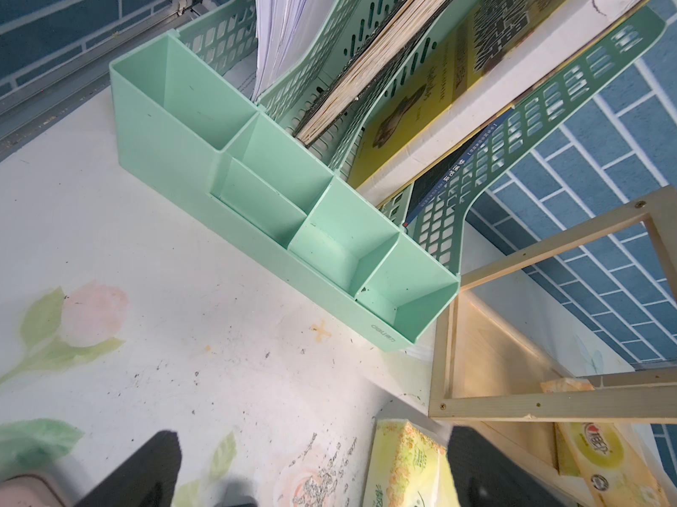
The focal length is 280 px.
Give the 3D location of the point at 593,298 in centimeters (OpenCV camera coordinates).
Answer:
(53.8, 9.2, 65.3)

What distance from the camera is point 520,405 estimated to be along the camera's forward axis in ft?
0.85

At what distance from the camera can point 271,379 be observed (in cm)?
24.4

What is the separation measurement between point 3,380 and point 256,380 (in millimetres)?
162

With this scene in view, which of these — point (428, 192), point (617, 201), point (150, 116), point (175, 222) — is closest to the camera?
point (150, 116)

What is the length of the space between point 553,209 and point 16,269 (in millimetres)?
688

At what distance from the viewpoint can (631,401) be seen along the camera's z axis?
207mm

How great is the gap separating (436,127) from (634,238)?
488 millimetres

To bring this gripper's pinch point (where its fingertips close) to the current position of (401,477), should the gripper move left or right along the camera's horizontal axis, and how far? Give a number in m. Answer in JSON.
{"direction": "right", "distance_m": 0.060}

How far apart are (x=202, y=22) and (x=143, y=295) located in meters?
0.23

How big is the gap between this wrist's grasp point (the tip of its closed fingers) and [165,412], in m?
0.17

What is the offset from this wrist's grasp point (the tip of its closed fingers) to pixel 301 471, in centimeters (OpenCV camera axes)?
(-2.4, 11.7, 13.7)

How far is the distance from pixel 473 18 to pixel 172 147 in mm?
342

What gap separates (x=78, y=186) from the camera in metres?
0.22

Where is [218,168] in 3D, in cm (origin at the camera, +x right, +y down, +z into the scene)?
(-9.4, -6.0, 21.5)

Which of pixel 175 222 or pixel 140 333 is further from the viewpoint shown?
pixel 175 222

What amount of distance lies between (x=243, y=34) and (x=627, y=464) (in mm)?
617

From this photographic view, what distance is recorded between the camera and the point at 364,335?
315mm

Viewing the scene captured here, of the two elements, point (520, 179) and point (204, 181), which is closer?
point (204, 181)

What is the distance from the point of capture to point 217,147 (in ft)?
0.89

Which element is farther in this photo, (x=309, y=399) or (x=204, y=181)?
(x=309, y=399)

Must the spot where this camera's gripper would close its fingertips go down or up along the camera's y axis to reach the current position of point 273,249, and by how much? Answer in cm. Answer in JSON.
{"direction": "up", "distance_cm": 5.9}

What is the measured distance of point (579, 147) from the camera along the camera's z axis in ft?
1.47

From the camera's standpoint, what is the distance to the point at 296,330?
0.908ft

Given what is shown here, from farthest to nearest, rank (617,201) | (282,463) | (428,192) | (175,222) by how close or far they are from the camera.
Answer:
(617,201), (428,192), (175,222), (282,463)

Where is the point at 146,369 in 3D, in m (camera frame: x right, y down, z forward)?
(-0.144, 0.081, 0.196)

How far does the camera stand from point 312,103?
42.9 cm
